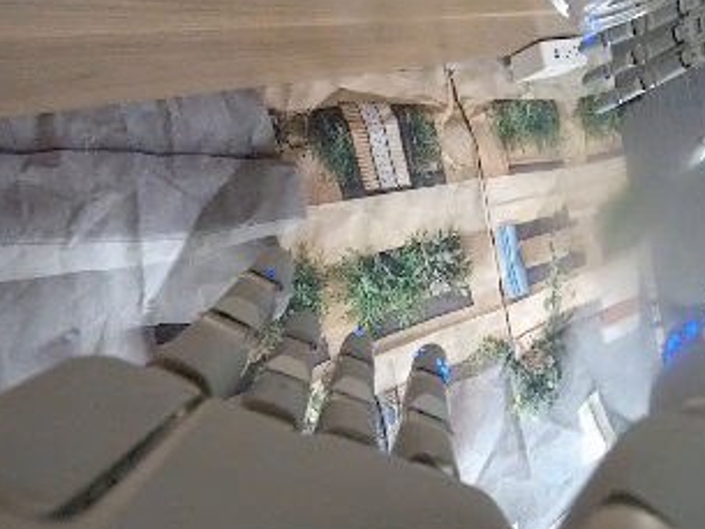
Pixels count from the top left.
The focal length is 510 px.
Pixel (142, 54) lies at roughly 49.5 centimeters from the camera.
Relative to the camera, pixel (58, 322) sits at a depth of 54.6 centimeters.
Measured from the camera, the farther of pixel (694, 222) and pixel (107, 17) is pixel (694, 222).
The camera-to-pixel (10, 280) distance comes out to 52.6 centimeters.
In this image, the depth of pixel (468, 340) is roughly 81.6 centimeters.
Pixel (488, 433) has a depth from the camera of 81.9 centimeters.
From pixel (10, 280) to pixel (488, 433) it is 67.4 centimeters.
